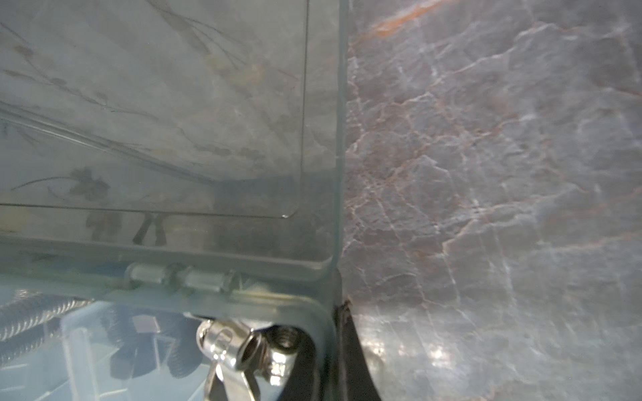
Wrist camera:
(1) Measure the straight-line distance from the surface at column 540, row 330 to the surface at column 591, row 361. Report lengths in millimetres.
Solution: They're about 21mm apart.
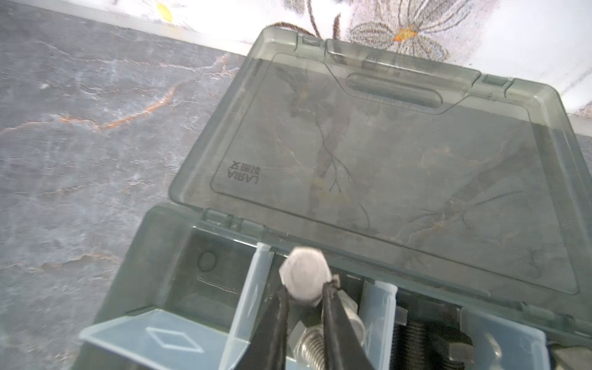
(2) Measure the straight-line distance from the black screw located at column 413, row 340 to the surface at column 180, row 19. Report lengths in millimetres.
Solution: They're about 384mm apart.
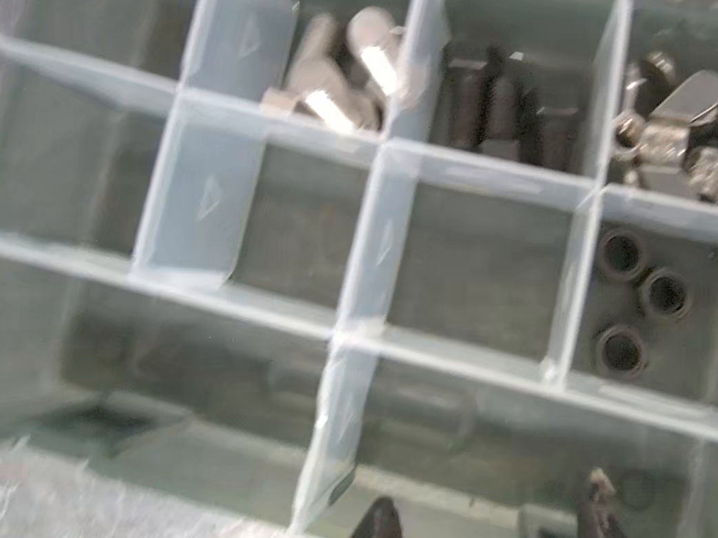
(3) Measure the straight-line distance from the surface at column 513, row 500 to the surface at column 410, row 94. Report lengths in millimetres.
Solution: They're about 159mm apart.
